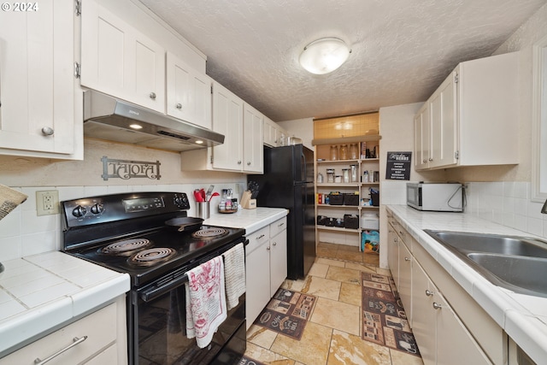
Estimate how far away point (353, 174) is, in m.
3.39
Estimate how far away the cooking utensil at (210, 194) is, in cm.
195.7
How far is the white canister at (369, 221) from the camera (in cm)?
322.7
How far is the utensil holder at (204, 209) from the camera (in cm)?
187.8
